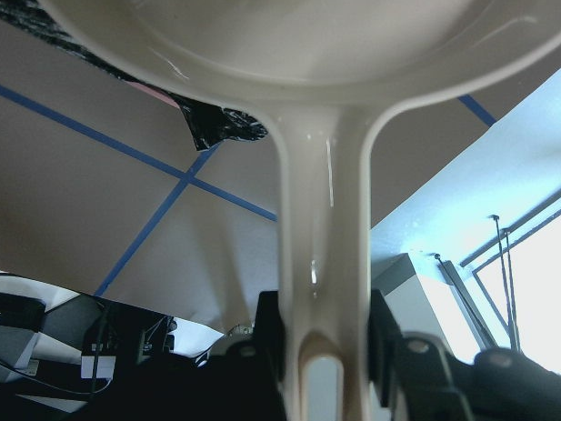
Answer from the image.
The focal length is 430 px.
So how far is the spot at (177, 360) from the spot at (155, 42)?
Options: 0.057 metres | 0.084 metres | 0.179 metres | 0.122 metres
0.122 metres
Compared with the spot at (142, 384), is the spot at (155, 42) farther from the camera?
Options: Yes | No
Yes
From where this photo was taken, how far away is the spot at (19, 182)?
Options: 0.430 metres | 0.223 metres
0.430 metres
i need the depth for the spot at (291, 123)
Options: 0.522 metres | 0.141 metres | 0.271 metres
0.141 metres
how far away is the spot at (150, 147) from the camera in this shot
Options: 1.419 metres | 0.772 metres | 0.420 metres
0.420 metres
For this image, determine the depth of the spot at (177, 360).
Options: 0.166 metres | 0.065 metres | 0.266 metres | 0.104 metres
0.104 metres
